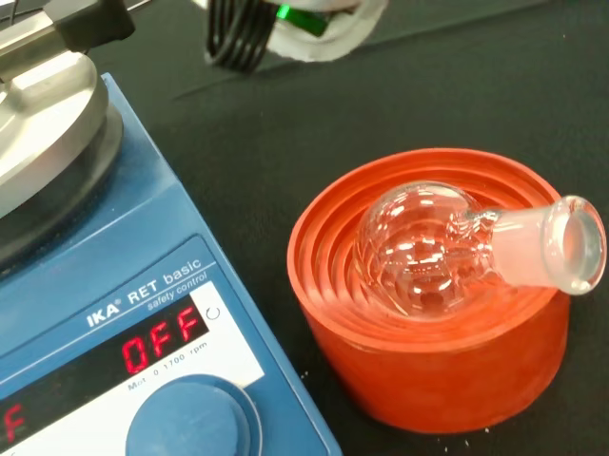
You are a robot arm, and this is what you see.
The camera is 7.6 inches above the table.
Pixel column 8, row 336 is 2.2 inches above the table.
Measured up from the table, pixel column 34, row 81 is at 3.8 inches.
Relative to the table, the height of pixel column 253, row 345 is 1.7 inches.
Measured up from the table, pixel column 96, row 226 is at 2.4 inches.
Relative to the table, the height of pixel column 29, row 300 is 2.3 inches.
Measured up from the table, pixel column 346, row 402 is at 0.0 inches.
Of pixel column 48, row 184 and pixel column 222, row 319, pixel column 48, row 184 is higher.
